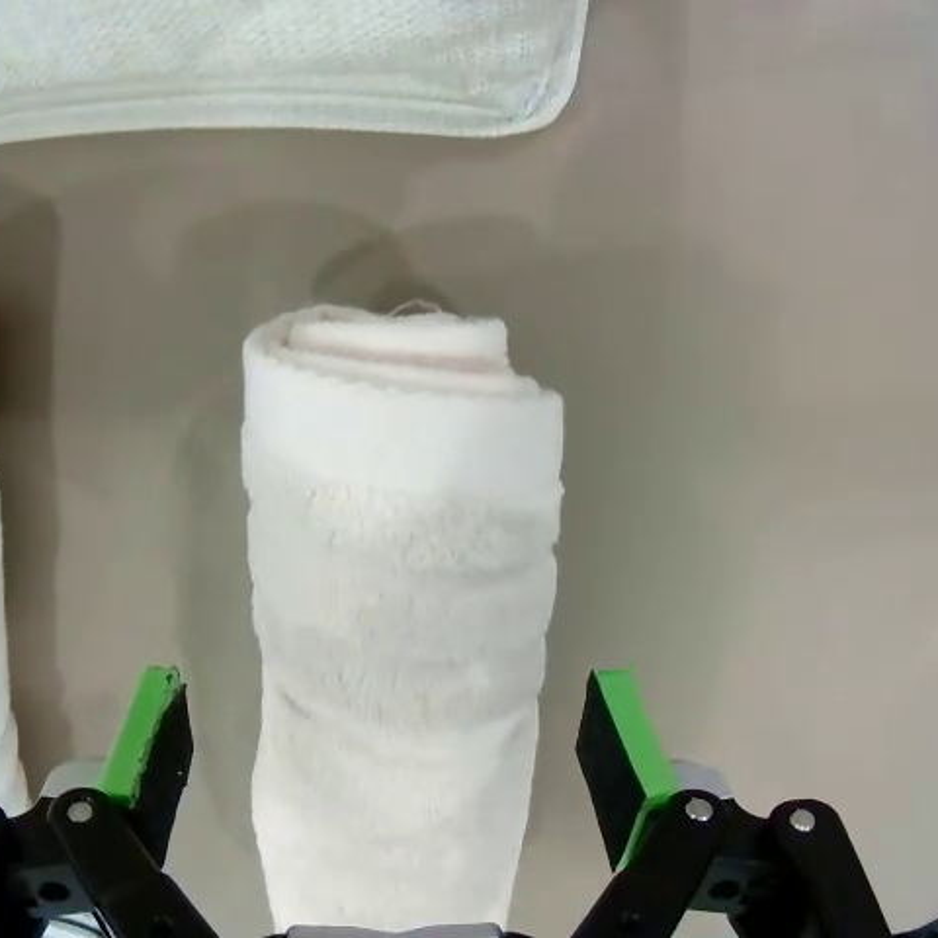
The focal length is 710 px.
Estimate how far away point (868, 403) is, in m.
0.186
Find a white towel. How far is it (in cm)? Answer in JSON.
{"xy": [403, 458], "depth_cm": 12.9}
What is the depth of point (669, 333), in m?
0.185
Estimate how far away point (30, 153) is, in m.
0.177
